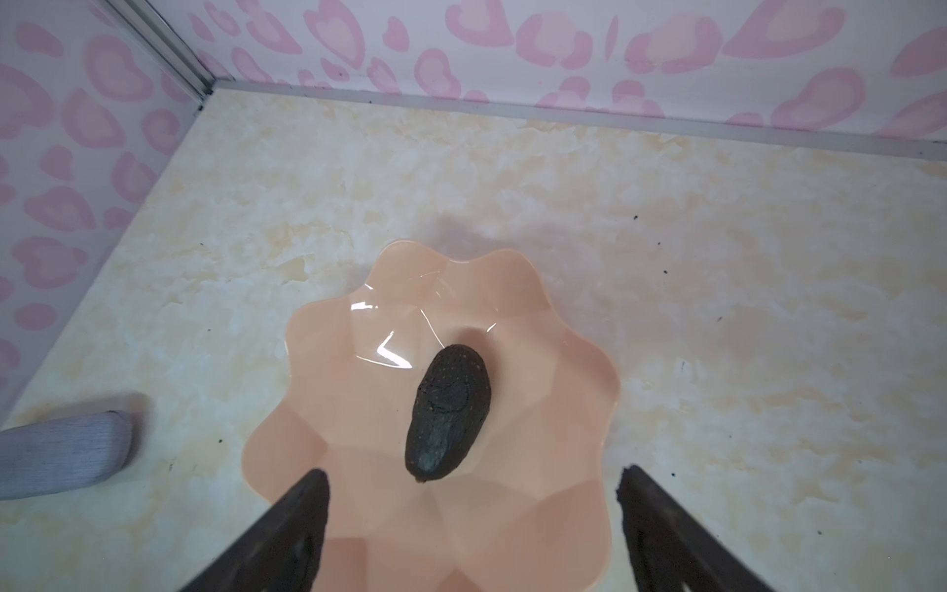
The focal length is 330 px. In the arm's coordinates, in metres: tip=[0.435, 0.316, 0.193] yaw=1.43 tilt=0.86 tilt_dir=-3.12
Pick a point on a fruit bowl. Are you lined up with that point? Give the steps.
Fruit bowl: pixel (504, 525)
Spot straight below the gripper: (510, 453)
Offset right in the image ≈ -0.005 m
Offset up in the image ≈ -0.041 m
Image right, in the arm's axes = (cos(yaw), sin(yaw)) = (cos(1.43), sin(1.43)) = (0.140, 0.990)
Image up, in the arm's axes = (-sin(yaw), cos(yaw)) = (-0.990, 0.140)
Move = offset right · image right + offset up · image up = -0.005 · (0.140, 0.990) + (-0.041) · (-0.990, 0.140) = (0.040, -0.011) m
Goal = tip + move = (0.435, 0.316) + (0.040, -0.011) = (0.475, 0.305) m
Distance to move = √(0.040² + (-0.011)²) = 0.041 m
Lined up (within 0.02 m)? 0.041 ≥ 0.02, so no
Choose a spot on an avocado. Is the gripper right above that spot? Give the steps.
Avocado: pixel (452, 401)
Spot straight below the gripper: (510, 453)
Offset right in the image ≈ -0.036 m
Offset up in the image ≈ 0.032 m
Image right, in the arm's axes = (cos(yaw), sin(yaw)) = (cos(1.43), sin(1.43)) = (0.140, 0.990)
Image up, in the arm's axes = (-sin(yaw), cos(yaw)) = (-0.990, 0.140)
Move = offset right · image right + offset up · image up = -0.036 · (0.140, 0.990) + 0.032 · (-0.990, 0.140) = (-0.037, -0.031) m
Goal = tip + move = (0.435, 0.316) + (-0.037, -0.031) = (0.398, 0.285) m
Distance to move = √((-0.037)² + (-0.031)²) = 0.048 m
Lined up (within 0.02 m)? 0.048 ≥ 0.02, so no
